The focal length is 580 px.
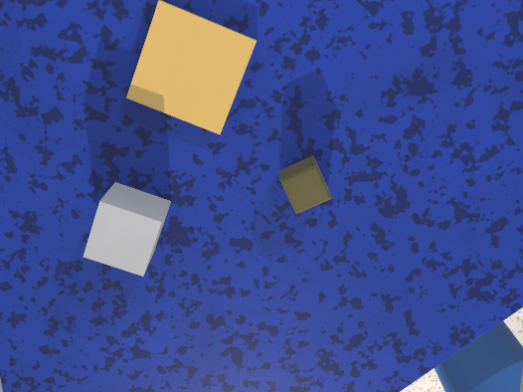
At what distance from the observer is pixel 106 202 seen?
11.73 inches

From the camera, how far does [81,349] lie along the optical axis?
362 mm

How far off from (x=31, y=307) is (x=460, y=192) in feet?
0.860

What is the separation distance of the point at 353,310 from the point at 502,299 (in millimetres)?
90

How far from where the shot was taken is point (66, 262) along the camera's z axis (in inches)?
13.52

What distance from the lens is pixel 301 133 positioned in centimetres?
31.8

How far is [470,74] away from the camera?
1.012 ft

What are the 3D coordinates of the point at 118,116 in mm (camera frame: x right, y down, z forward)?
(-78, -43, 316)

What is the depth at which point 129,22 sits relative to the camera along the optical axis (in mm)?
300

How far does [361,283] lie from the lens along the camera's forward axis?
1.141 ft

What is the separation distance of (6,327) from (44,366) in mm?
34

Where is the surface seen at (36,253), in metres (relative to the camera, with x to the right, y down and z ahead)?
(-0.132, 0.034, 0.342)

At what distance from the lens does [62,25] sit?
0.301 m

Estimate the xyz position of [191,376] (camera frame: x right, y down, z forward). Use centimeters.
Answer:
(-4.4, 11.4, 36.9)

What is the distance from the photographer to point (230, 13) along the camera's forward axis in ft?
0.979
